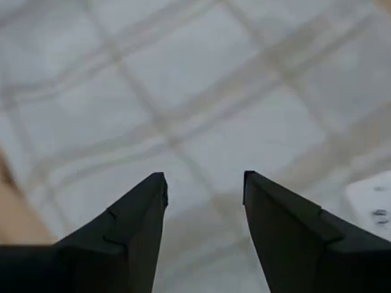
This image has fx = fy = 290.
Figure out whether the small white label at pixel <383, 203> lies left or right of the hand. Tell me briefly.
right

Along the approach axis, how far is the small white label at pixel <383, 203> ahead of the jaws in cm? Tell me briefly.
Around 5.1 centimetres to go.

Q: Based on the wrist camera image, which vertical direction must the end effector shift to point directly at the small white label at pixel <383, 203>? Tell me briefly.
Down, toward the small white label at pixel <383, 203>.

